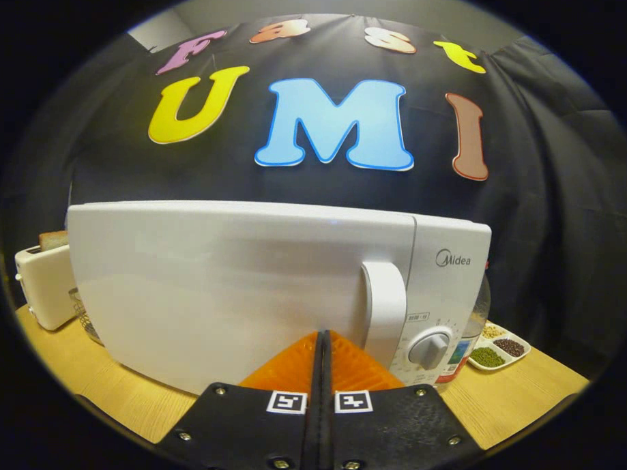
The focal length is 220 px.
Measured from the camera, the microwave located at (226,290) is 130 mm away.
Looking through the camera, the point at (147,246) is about 127 mm away.
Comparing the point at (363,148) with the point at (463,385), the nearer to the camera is the point at (463,385).
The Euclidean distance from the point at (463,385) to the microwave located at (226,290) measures 321 mm.
